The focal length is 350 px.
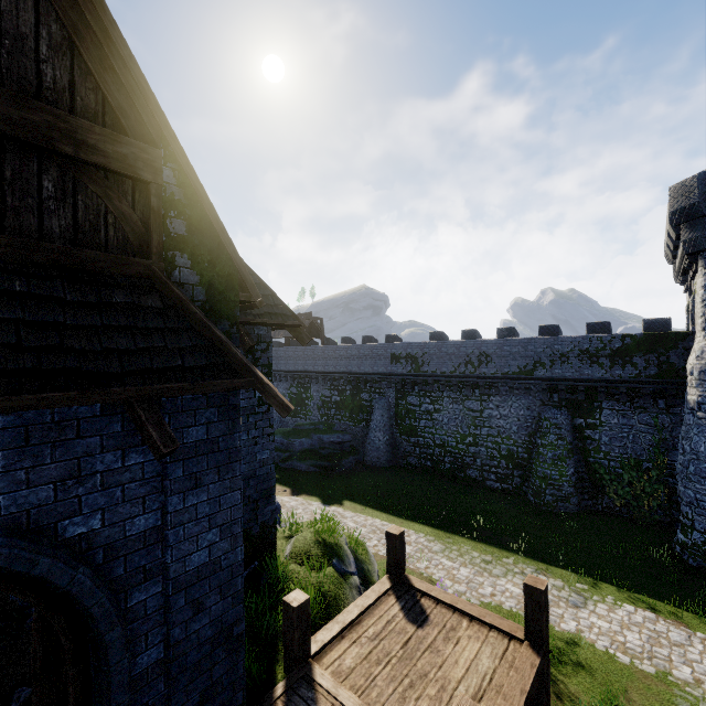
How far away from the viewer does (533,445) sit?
23.0 meters

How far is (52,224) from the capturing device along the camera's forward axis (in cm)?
331

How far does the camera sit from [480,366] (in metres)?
24.8

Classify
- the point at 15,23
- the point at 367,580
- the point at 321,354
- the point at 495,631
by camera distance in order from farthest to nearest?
the point at 321,354 > the point at 367,580 > the point at 495,631 > the point at 15,23

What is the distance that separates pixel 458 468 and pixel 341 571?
1993 cm

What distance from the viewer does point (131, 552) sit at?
3717 millimetres

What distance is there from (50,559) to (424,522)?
19154mm

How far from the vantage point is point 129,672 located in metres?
3.50

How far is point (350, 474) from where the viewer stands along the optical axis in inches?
1077

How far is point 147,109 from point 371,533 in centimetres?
1888

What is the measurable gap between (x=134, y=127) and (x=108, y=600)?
189 inches

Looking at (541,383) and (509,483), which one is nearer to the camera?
(541,383)

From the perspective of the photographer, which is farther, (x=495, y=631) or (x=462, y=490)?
(x=462, y=490)

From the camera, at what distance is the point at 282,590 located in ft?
25.5

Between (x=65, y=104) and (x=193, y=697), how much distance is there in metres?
6.53

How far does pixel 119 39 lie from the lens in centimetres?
365

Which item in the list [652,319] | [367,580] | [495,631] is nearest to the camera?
[495,631]

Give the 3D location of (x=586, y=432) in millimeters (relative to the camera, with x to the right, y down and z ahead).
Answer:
(13983, 4793, 21156)

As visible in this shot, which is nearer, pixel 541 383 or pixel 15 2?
pixel 15 2

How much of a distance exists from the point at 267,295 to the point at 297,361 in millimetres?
29289

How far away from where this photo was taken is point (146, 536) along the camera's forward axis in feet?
12.5

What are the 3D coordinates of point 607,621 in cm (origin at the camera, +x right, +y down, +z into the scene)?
(860, 908, 1194)

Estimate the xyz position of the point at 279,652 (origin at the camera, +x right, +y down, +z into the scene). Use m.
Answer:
(-1.32, 5.39, 6.35)
